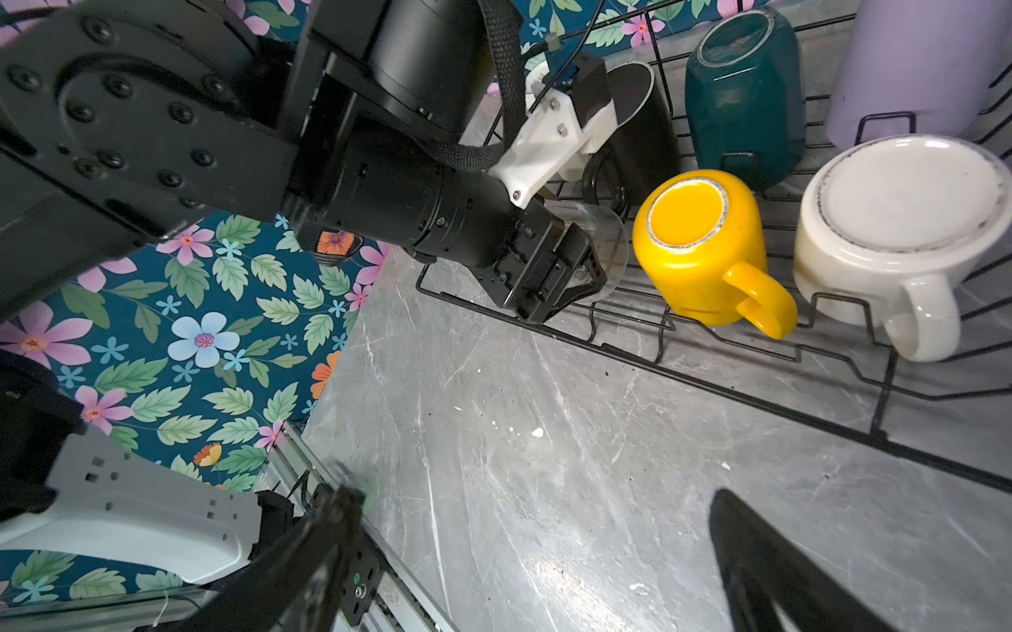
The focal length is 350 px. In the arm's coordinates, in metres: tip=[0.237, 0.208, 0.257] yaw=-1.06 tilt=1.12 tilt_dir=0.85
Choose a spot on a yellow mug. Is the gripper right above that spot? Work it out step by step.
Yellow mug: pixel (702, 246)
Going straight down, the gripper lands at: (711, 523)
Gap right in the image ≈ 0.054 m (measured in the arm's xy plane; from this camera angle, the point appears left of the landing spot)
Gap up in the image ≈ 0.137 m
Image right, in the arm's axes = (cos(yaw), sin(yaw)) = (cos(-1.06), sin(-1.06)) = (0.489, -0.872)
Image up, in the arm's axes = (-sin(yaw), cos(yaw)) = (0.872, 0.489)
Move = gap right · image right + gap up · image up = 0.054 · (0.489, -0.872) + 0.137 · (0.872, 0.489) = (0.146, 0.020) m
Goal = tip + move = (0.237, 0.208) + (0.146, 0.020) = (0.383, 0.228) m
Length of the move = √(0.146² + 0.020²) = 0.147 m
Lined up (within 0.02 m)? 0.147 ≥ 0.02, so no
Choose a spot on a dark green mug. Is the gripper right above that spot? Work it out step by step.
Dark green mug: pixel (744, 93)
Going straight down, the gripper lands at: (711, 523)
Gap right in the image ≈ 0.107 m
Gap up in the image ≈ 0.237 m
Image right, in the arm's axes = (cos(yaw), sin(yaw)) = (cos(-1.06), sin(-1.06)) = (0.489, -0.872)
Image up, in the arm's axes = (-sin(yaw), cos(yaw)) = (0.872, 0.489)
Move = gap right · image right + gap up · image up = 0.107 · (0.489, -0.872) + 0.237 · (0.872, 0.489) = (0.259, 0.023) m
Goal = tip + move = (0.237, 0.208) + (0.259, 0.023) = (0.496, 0.231) m
Length of the move = √(0.259² + 0.023²) = 0.260 m
Lined up (within 0.02 m)? 0.260 ≥ 0.02, so no
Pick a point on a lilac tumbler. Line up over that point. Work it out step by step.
Lilac tumbler: pixel (921, 67)
Going straight down, the gripper lands at: (711, 523)
Gap right in the image ≈ 0.195 m
Gap up in the image ≈ 0.222 m
Image right, in the arm's axes = (cos(yaw), sin(yaw)) = (cos(-1.06), sin(-1.06)) = (0.489, -0.872)
Image up, in the arm's axes = (-sin(yaw), cos(yaw)) = (0.872, 0.489)
Move = gap right · image right + gap up · image up = 0.195 · (0.489, -0.872) + 0.222 · (0.872, 0.489) = (0.289, -0.061) m
Goal = tip + move = (0.237, 0.208) + (0.289, -0.061) = (0.526, 0.147) m
Length of the move = √(0.289² + (-0.061)²) = 0.295 m
Lined up before the move (within 0.02 m)? 0.295 ≥ 0.02, so no
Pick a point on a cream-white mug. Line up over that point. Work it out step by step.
Cream-white mug: pixel (897, 230)
Going straight down, the gripper lands at: (711, 523)
Gap right in the image ≈ 0.140 m
Gap up in the image ≈ 0.120 m
Image right, in the arm's axes = (cos(yaw), sin(yaw)) = (cos(-1.06), sin(-1.06)) = (0.489, -0.872)
Image up, in the arm's axes = (-sin(yaw), cos(yaw)) = (0.872, 0.489)
Move = gap right · image right + gap up · image up = 0.140 · (0.489, -0.872) + 0.120 · (0.872, 0.489) = (0.173, -0.063) m
Goal = tip + move = (0.237, 0.208) + (0.173, -0.063) = (0.410, 0.145) m
Length of the move = √(0.173² + (-0.063)²) = 0.184 m
Lined up before the move (within 0.02 m)? 0.184 ≥ 0.02, so no
